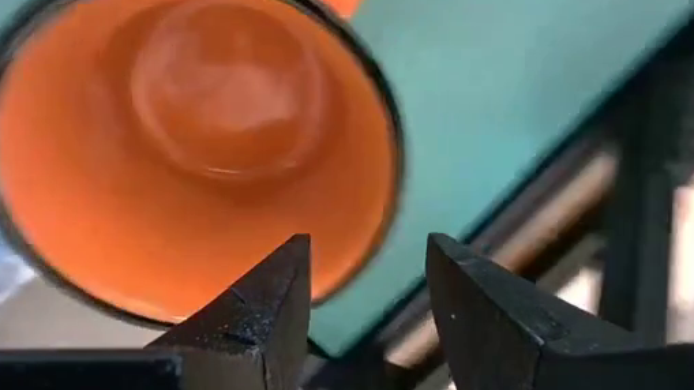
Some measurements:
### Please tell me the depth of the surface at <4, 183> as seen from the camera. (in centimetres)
11.1

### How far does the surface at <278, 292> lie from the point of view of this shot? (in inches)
2.9

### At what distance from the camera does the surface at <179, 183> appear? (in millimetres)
179

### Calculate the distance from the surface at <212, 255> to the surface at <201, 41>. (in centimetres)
8.5

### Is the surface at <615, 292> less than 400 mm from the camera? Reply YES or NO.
YES

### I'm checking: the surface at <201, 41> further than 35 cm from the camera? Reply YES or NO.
NO

